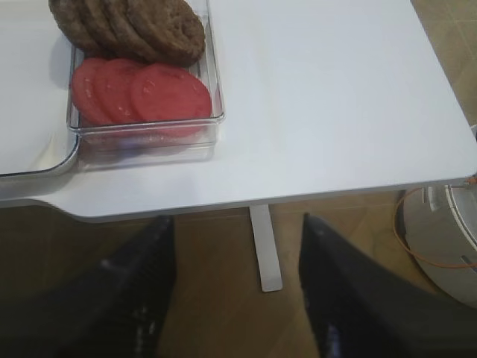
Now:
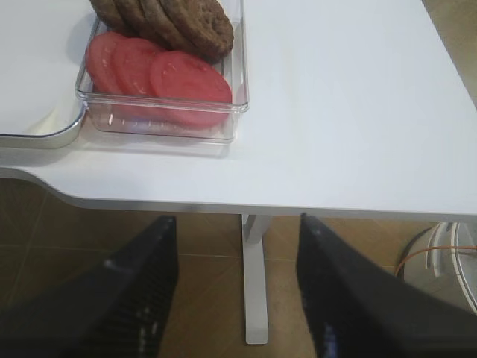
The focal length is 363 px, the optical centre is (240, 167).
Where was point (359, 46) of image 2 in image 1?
[329, 21]
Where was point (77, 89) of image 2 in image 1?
[69, 126]
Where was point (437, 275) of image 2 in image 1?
[433, 209]
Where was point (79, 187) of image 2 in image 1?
[87, 208]
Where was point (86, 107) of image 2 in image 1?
[80, 136]
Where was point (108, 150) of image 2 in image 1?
[106, 168]
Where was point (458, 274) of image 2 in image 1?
[452, 207]
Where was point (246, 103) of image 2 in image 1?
[222, 113]
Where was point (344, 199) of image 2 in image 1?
[322, 183]
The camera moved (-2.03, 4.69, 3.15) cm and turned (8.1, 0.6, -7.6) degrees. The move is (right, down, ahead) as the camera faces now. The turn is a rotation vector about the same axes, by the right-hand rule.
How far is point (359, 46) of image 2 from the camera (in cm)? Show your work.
Same point in image 1: (329, 21)
Lens distortion: small
Corrected for the turn = (329, 21) rotated by (-8.1, -0.6, 7.6) degrees = (336, 90)
Shift in y = 90 - 46 = 44 px
Pixels from centre = 90 - 167 = -77 px
Depth = (focal length * move down - pixels from centre * move ahead) / shift = (363 * 4.69 - (-77) * 3.15) / 44 = (1702.47 - (-242.55)) / 44 = 1945.02 / 44 = 44.2 cm
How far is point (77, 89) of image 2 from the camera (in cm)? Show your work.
Same point in image 1: (69, 126)
Lens distortion: small
Corrected for the turn = (69, 126) rotated by (-8.1, -0.6, 7.6) degrees = (70, 155)
Shift in y = 155 - 89 = 66 px
Pixels from centre = 155 - 167 = -12 px
Depth = (focal length * move down - pixels from centre * move ahead) / shift = (363 * 4.69 - (-12) * 3.15) / 66 = (1702.47 - (-37.8)) / 66 = 1740.27 / 66 = 26.4 cm
